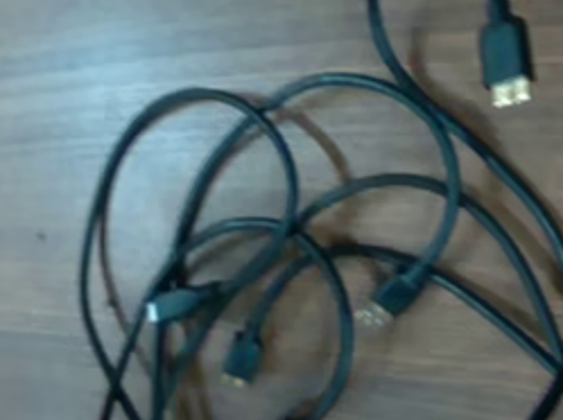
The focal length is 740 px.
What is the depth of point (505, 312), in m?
0.303
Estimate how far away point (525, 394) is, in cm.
29.5
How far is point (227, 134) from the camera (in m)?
0.378
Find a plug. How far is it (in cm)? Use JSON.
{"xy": [507, 64], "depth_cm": 30.2}
